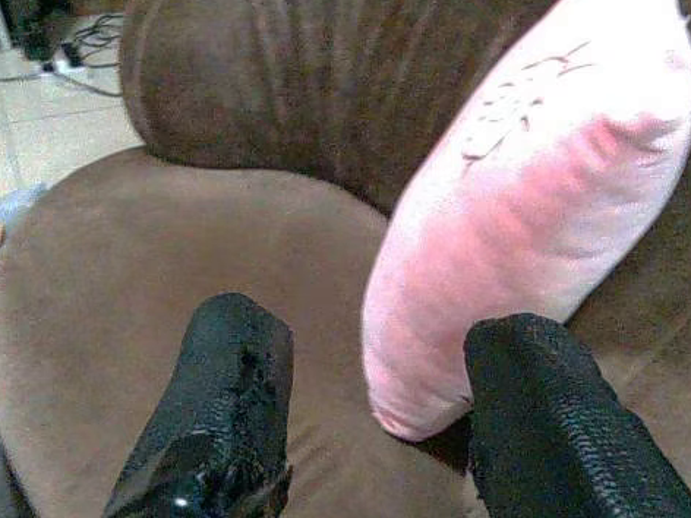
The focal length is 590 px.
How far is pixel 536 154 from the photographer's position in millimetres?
360

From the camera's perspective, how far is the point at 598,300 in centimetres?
41.8

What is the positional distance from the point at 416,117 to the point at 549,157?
0.400 meters

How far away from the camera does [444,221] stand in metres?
0.445

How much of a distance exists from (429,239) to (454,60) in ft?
1.061

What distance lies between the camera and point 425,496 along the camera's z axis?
0.516 meters

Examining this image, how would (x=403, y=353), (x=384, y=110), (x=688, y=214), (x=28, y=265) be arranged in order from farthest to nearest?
(x=384, y=110) > (x=28, y=265) > (x=403, y=353) > (x=688, y=214)

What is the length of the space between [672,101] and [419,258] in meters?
0.214

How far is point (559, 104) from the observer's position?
14.16 inches

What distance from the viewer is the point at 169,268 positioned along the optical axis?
2.146 feet

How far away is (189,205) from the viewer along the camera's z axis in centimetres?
75.9

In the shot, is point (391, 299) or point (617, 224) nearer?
point (617, 224)

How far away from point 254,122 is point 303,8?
165mm

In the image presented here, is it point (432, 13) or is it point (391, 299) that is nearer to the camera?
point (391, 299)

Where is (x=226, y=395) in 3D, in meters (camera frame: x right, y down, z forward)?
(-0.014, 0.016, 0.070)

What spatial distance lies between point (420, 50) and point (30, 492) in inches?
24.38

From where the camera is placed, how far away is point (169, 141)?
84.0 centimetres

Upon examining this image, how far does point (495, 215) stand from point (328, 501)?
27.9cm

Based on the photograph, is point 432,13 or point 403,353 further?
point 432,13

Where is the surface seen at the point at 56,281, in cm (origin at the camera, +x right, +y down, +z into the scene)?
(-31.5, 2.5, 63.8)

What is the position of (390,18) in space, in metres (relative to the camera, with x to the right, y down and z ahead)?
(0.055, -0.296, 0.740)

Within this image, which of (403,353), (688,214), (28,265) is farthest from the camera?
(28,265)

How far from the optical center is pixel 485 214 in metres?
0.402
